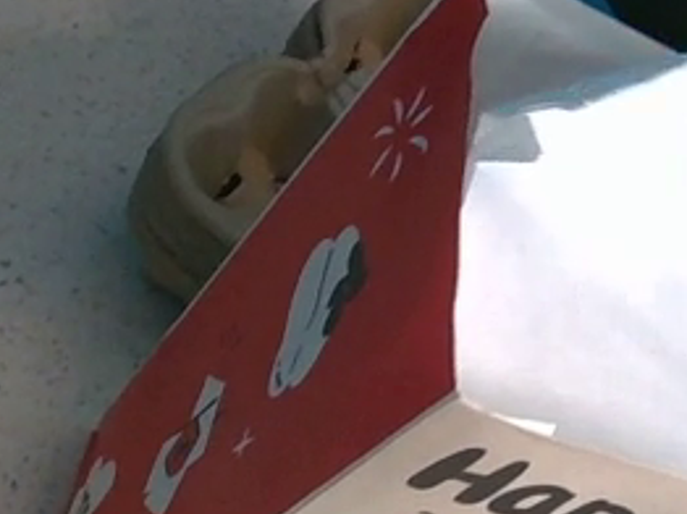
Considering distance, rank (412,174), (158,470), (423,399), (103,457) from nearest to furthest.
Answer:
(423,399) < (412,174) < (158,470) < (103,457)

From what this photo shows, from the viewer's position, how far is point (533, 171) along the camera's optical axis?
0.523ft

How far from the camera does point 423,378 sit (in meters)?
0.158

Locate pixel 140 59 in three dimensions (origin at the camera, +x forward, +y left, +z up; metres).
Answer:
(0.520, 0.101, 0.100)

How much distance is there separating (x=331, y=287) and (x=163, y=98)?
1.065ft

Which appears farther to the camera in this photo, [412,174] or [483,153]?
[412,174]

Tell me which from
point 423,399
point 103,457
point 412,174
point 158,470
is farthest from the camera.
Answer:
point 103,457

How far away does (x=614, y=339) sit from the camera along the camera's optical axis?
6.45 inches

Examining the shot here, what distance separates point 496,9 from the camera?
20.9 cm

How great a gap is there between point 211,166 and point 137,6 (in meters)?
0.168

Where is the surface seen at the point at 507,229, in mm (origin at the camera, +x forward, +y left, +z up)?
(161, -26, 4)

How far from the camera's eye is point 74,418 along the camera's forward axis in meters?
0.403

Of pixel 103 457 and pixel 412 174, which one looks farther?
pixel 103 457

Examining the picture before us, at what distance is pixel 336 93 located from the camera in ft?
1.432

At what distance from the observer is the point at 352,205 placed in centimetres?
22.3

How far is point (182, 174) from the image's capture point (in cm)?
37.6

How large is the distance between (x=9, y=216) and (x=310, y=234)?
0.771ft

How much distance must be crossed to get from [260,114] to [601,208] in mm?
283

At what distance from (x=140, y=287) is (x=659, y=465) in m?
0.321

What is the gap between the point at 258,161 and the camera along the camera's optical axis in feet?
1.477

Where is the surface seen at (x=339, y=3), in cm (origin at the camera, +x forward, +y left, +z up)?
(46.4, 0.1, 11.5)

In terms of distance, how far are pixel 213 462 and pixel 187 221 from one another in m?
0.151

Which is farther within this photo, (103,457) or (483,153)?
(103,457)
